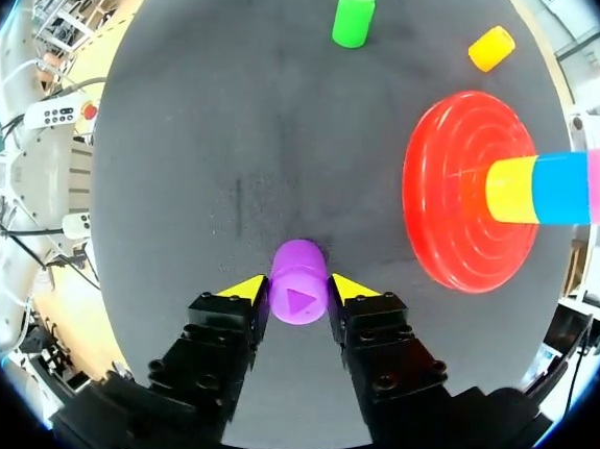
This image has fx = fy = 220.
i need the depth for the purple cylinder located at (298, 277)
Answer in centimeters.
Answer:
11.3cm.
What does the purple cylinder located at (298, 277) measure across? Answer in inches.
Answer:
1.2in.
